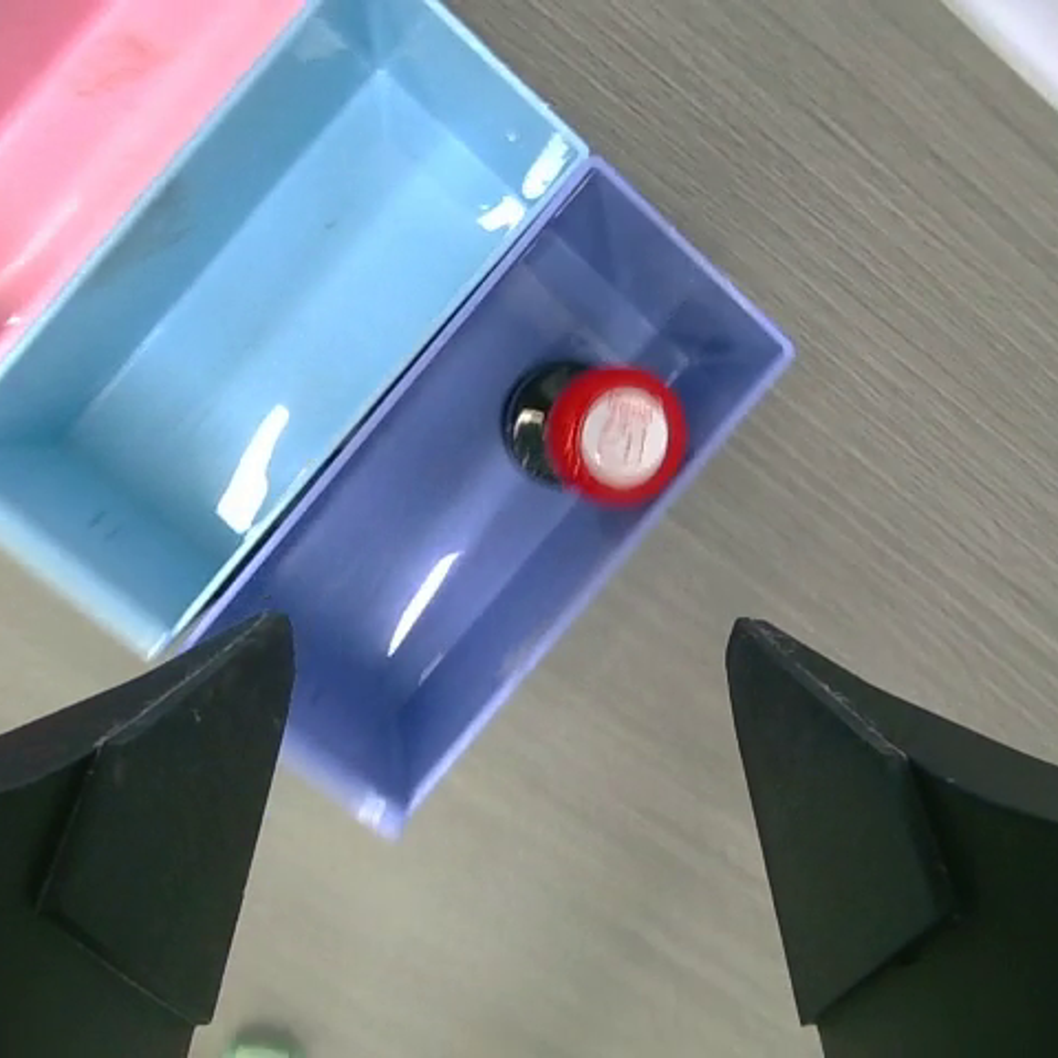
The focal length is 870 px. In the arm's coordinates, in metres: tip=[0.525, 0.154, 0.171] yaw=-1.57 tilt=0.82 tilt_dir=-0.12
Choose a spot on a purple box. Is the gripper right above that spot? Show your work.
Purple box: pixel (426, 571)
Spot straight below the gripper: (458, 554)
Error right in the image ≈ -0.011 m
Error up in the image ≈ -0.006 m
Image right, in the arm's axes = (cos(yaw), sin(yaw)) = (cos(-1.57), sin(-1.57)) = (0.001, -1.000)
Image up, in the arm's axes = (-sin(yaw), cos(yaw)) = (1.000, 0.001)
Move = error right × image right + error up × image up = -0.011 × (0.001, -1.000) + (-0.006) × (1.000, 0.001) = (-0.006, 0.011) m
New position = tip + move = (0.525, 0.154) + (-0.006, 0.011) = (0.519, 0.165) m
Length of the move = √((-0.006)² + 0.011²) = 0.013 m
Lined up (within 0.02 m)? 0.013 < 0.02, so yes
